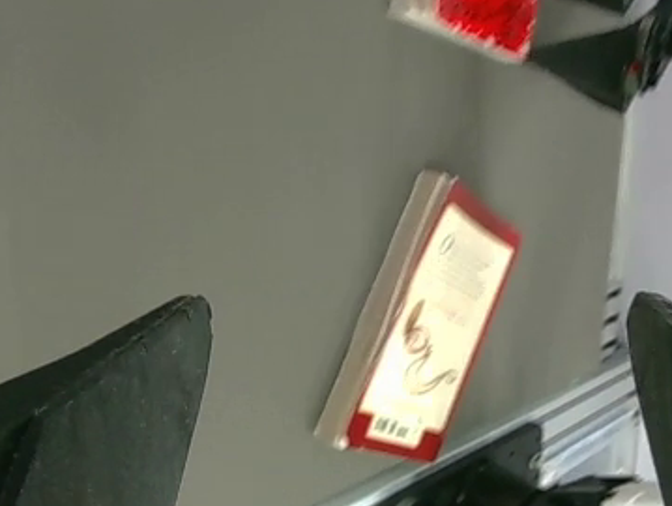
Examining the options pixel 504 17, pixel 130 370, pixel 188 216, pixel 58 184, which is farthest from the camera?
pixel 504 17

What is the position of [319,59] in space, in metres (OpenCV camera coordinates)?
(-0.010, -0.118, 0.445)

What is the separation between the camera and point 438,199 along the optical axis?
0.512m

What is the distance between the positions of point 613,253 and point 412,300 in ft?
1.060

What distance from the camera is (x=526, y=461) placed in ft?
2.231

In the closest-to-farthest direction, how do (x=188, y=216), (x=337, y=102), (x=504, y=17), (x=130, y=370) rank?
1. (x=130, y=370)
2. (x=188, y=216)
3. (x=337, y=102)
4. (x=504, y=17)

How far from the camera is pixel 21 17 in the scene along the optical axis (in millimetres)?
337

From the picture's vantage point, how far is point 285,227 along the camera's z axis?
0.456m

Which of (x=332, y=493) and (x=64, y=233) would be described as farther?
(x=332, y=493)

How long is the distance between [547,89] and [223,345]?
0.348m

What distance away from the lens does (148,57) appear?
37.8cm

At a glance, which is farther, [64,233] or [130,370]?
[64,233]

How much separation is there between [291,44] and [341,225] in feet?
0.400

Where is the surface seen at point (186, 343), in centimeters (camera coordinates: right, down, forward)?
(-2.7, 1.7, 14.0)

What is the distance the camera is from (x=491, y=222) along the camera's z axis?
1.834 ft

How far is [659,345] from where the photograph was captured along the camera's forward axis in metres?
0.125

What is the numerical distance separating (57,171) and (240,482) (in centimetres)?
22.8

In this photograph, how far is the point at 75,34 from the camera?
35.3 cm

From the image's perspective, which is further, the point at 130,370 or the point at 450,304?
the point at 450,304

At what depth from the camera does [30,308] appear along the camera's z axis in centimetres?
37.0

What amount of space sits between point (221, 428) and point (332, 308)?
103 millimetres

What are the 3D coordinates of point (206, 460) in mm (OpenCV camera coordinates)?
(-77, 124, 456)

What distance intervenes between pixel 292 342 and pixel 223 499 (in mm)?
105
